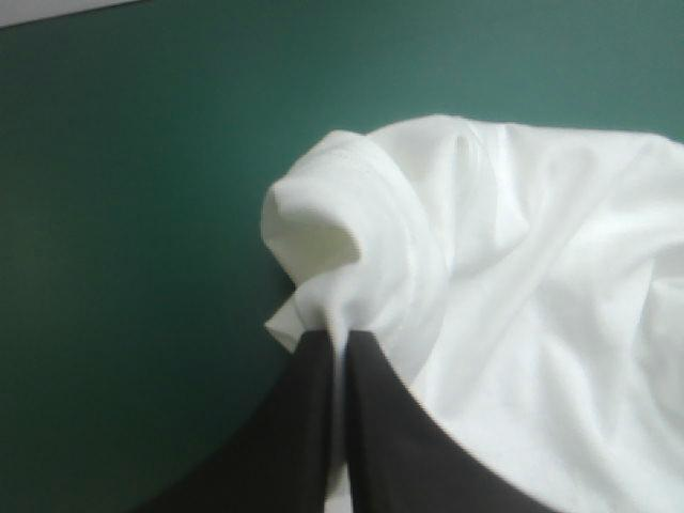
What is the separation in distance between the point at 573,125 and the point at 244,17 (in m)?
0.164

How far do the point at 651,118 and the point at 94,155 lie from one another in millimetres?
250

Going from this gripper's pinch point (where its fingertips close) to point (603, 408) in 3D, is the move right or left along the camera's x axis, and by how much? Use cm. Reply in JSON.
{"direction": "right", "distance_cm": 9.1}

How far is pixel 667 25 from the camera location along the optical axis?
0.264 meters

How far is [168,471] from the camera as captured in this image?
0.622ft

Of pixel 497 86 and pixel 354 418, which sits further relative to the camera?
pixel 497 86

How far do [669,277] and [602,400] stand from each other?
0.185 feet

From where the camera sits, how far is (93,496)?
7.34 inches

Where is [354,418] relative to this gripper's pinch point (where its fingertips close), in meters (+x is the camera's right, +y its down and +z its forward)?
(0.001, 0.001, -0.028)

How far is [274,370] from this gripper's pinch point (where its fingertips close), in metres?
0.090

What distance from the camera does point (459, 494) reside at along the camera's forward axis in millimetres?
61

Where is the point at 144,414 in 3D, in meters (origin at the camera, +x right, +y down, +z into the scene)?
(-0.071, 0.068, 0.196)

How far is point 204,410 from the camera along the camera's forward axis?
0.647 ft

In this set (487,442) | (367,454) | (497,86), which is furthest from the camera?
(497,86)

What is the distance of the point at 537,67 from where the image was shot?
254 millimetres

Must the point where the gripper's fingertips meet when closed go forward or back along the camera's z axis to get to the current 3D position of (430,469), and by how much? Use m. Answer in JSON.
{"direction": "back", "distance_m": 0.053}

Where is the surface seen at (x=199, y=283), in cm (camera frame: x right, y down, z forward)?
(-5.6, 2.2, 21.3)

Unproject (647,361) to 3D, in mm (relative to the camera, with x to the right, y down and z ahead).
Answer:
(111, 47, 191)

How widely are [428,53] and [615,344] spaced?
152mm

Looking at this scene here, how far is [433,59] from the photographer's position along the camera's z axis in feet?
0.833

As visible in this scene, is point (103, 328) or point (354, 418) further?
point (103, 328)

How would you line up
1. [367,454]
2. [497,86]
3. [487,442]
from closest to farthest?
[367,454]
[487,442]
[497,86]

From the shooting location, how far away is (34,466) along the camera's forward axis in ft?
0.621

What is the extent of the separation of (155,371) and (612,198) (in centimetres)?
19.3

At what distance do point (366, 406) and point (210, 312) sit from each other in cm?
13.7

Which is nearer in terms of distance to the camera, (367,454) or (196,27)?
(367,454)

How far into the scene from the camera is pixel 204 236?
22.0cm
